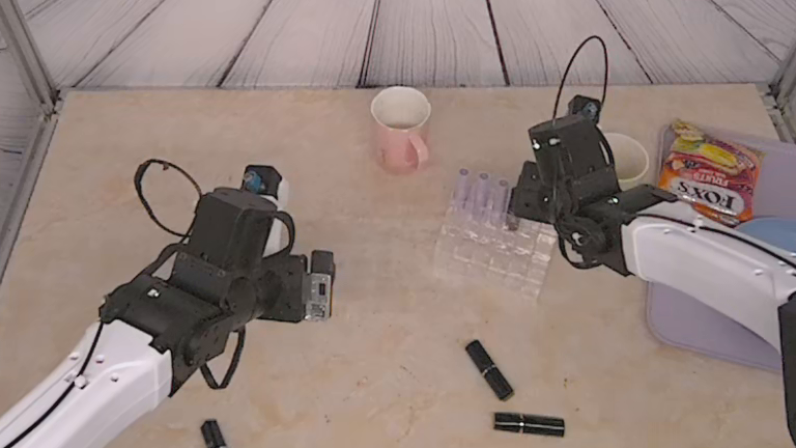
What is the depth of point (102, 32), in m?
1.190
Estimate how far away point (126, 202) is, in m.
1.104
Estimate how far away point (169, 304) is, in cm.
58.7
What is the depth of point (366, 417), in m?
0.900
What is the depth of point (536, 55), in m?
1.224
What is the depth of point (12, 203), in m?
1.160
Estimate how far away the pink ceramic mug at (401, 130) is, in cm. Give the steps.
True span ≈ 12.8 cm
Endpoints: (401, 84), (401, 176)
Span in pixels = 176 - 84 = 92 px
Focal length ≈ 780 px
Distance from the camera = focal length · true span / span in pixels = 780 · 12.8 / 92 = 108.5 cm
